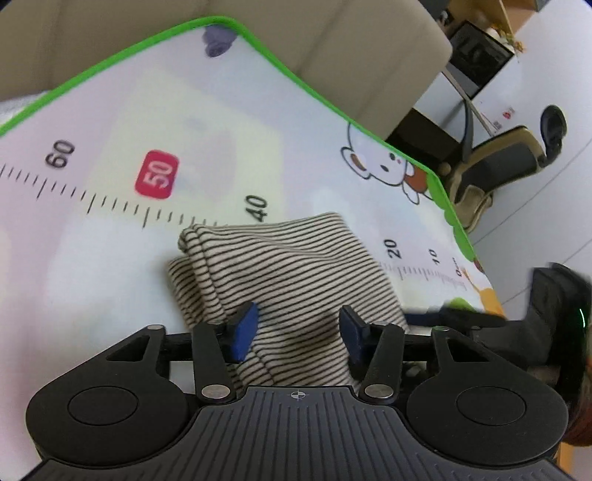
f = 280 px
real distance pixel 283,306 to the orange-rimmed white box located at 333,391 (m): no orange-rimmed white box in this image
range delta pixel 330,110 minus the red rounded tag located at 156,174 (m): 0.21
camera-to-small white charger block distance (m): not in the image
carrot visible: nope
